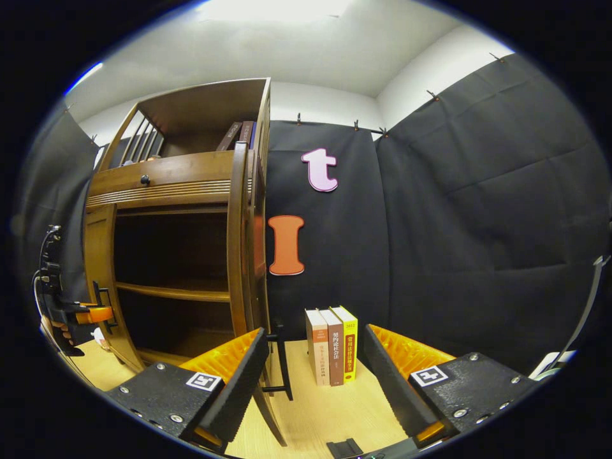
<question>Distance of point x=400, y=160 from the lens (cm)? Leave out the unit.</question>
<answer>110.6</answer>
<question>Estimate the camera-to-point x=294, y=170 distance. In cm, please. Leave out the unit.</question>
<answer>110.8</answer>
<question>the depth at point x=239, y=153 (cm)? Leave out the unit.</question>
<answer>17.1</answer>
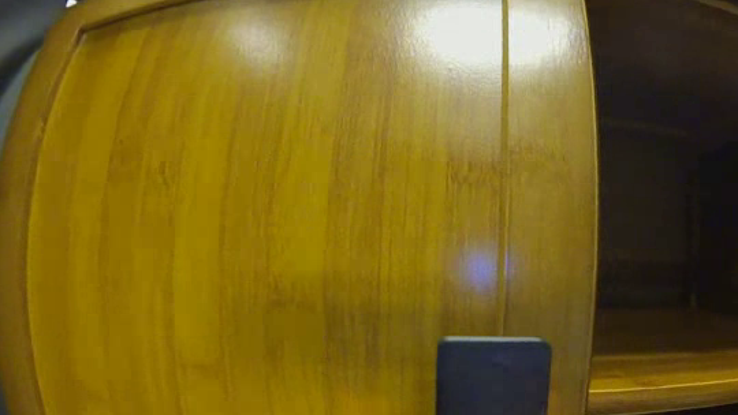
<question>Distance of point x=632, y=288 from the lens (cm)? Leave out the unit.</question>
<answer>42.1</answer>
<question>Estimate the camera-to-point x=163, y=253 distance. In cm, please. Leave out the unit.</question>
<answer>15.2</answer>
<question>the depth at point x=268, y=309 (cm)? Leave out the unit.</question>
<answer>14.7</answer>
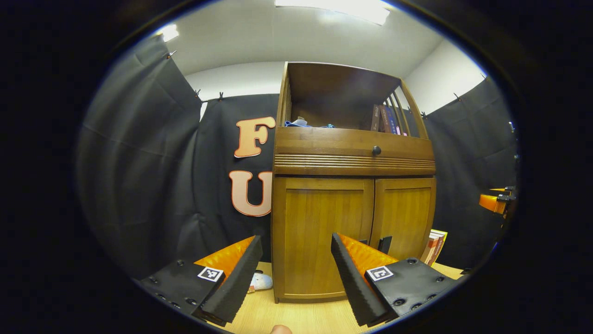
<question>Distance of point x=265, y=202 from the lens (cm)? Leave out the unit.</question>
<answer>79.8</answer>
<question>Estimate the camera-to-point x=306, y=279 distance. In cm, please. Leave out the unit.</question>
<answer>32.4</answer>
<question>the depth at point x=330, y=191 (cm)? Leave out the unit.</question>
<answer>36.4</answer>
